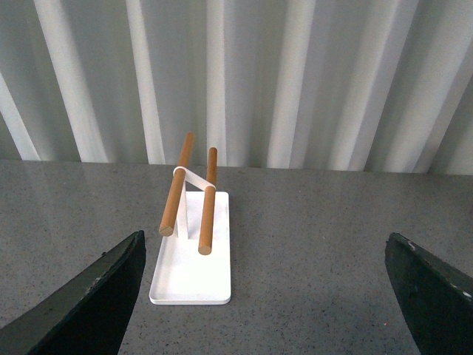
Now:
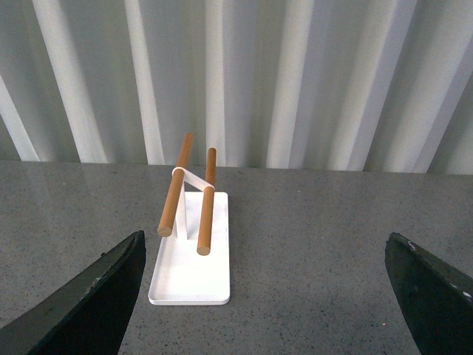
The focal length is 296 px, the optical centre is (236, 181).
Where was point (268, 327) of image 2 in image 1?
[269, 326]
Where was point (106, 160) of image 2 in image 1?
[107, 160]
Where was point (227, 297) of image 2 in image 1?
[228, 297]
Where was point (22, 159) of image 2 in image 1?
[23, 158]
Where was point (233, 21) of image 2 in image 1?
[235, 20]
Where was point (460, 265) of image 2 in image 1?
[461, 266]
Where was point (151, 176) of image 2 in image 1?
[152, 175]
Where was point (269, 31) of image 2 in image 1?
[270, 31]
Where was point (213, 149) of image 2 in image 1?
[214, 149]
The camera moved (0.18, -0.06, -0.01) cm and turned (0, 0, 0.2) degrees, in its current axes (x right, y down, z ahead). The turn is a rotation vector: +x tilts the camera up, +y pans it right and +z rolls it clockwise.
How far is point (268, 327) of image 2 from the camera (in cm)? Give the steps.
Match in image 1: (269, 326)
Lens distortion: small
Without the rotation = (269, 326) rotated by (0, 0, -0.2) degrees = (270, 326)
Disparity in x = 270 − 268 = 2 px, too small to triangulate
Depth by eye ≈ 36.4 cm
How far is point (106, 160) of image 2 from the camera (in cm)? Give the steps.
Match in image 1: (107, 160)
Lens distortion: small
Without the rotation = (107, 160) rotated by (0, 0, -0.2) degrees = (107, 160)
Disparity in x = 107 − 106 = 1 px, too small to triangulate
Depth by eye ≈ 69.1 cm
